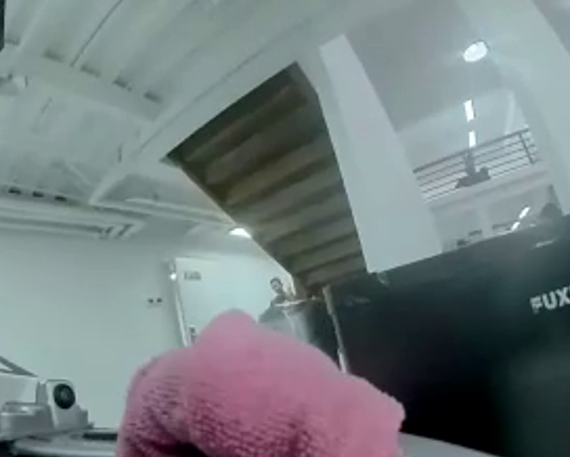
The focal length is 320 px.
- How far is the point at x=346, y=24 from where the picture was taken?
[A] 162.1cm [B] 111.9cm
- A
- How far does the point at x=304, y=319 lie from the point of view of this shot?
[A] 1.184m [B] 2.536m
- B
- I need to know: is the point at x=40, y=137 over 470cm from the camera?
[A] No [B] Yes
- A
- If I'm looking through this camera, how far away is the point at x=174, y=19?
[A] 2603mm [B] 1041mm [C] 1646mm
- C
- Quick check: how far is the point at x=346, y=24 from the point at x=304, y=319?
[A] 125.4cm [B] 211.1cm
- B
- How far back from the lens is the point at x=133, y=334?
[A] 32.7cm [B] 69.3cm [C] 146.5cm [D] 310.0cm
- D
